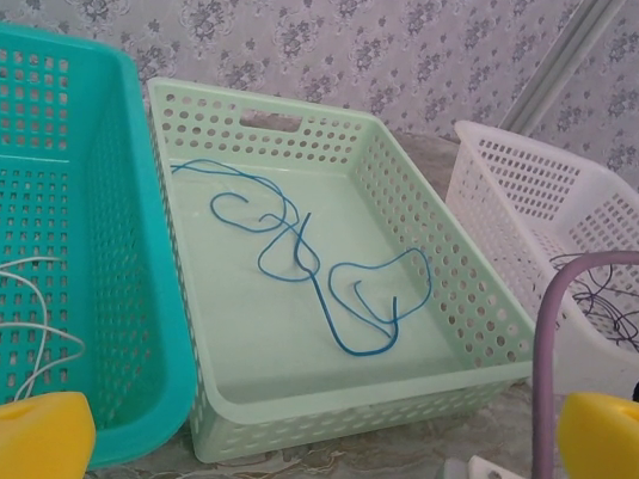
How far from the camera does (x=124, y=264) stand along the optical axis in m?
0.272

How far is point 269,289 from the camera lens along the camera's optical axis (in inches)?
15.51

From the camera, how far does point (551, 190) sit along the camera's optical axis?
63.5 cm

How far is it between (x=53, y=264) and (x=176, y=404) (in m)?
0.206

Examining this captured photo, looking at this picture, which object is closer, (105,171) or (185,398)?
(185,398)

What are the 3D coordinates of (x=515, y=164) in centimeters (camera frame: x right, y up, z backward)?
(25.4, 9.8, -60.8)

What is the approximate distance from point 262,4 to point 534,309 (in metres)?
0.448

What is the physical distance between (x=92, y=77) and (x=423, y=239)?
0.326 meters

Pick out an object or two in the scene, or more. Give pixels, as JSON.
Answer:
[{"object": "blue cable", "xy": [288, 228]}, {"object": "green basket", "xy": [348, 416]}]

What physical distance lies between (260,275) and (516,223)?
0.230 metres

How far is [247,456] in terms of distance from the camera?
28.7 cm

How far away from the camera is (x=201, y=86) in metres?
0.446

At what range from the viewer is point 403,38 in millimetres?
666

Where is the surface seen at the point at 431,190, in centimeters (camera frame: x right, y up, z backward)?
(10.8, 4.7, -45.3)

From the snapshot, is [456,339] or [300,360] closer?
[300,360]

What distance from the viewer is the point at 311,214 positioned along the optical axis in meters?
0.493

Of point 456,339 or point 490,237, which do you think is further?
point 490,237

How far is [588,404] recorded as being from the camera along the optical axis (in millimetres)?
85
